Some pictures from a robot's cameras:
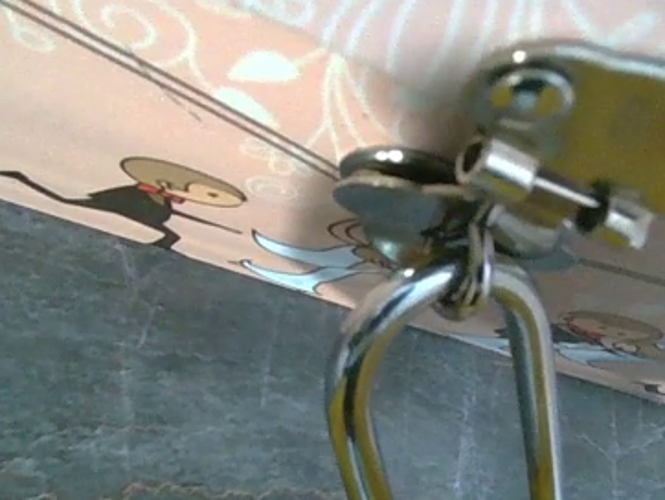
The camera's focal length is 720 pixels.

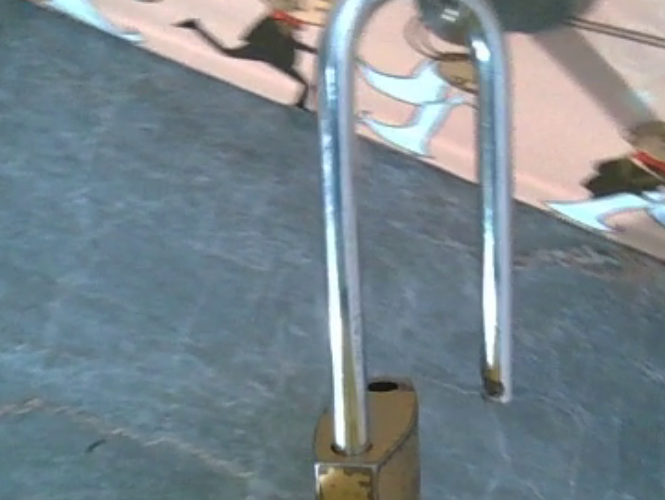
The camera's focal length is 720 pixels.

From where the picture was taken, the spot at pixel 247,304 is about 5 inches away.
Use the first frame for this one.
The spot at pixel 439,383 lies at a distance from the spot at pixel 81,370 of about 2 inches.
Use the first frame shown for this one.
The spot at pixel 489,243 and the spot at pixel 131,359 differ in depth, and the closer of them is the spot at pixel 489,243.
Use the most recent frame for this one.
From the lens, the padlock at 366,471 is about 3 inches away.
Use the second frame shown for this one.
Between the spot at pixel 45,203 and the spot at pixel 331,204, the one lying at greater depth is the spot at pixel 45,203.
